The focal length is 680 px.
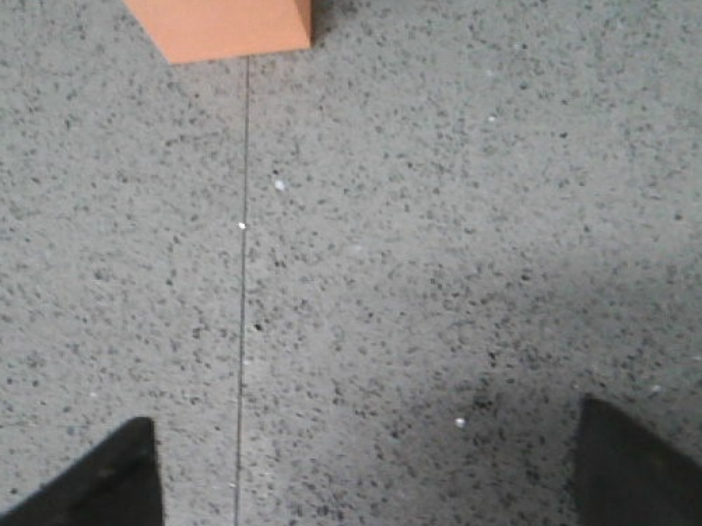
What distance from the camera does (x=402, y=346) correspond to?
9.32 inches

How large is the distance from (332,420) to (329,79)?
0.136 meters

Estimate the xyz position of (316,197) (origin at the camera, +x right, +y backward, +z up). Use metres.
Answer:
(-0.013, -0.261, 0.025)

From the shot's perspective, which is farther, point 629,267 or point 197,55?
point 197,55

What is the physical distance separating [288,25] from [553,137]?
4.33 inches

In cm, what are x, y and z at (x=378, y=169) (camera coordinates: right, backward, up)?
(1.0, -26.1, 3.5)

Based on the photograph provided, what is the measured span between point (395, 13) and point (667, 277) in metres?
0.149

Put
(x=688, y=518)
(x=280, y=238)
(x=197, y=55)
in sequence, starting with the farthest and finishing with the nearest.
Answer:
(x=197, y=55) → (x=280, y=238) → (x=688, y=518)

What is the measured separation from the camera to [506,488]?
0.216m

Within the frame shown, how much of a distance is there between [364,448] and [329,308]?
1.99 inches

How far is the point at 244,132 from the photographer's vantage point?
0.907 ft

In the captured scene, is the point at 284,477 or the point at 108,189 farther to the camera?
the point at 108,189

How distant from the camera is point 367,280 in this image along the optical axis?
247 millimetres

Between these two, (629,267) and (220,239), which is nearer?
(629,267)

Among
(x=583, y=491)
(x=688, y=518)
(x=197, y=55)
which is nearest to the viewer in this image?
(x=688, y=518)

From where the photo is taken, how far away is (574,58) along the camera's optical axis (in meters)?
0.262

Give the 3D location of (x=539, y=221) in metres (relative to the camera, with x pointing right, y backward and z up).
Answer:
(0.067, -0.243, 0.015)

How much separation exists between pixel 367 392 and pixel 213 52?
153 millimetres

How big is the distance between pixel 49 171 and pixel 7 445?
0.358ft

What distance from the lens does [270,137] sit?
273mm

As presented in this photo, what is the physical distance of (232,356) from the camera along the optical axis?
0.809ft

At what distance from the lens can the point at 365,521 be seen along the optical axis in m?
0.221

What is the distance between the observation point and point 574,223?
0.790 ft
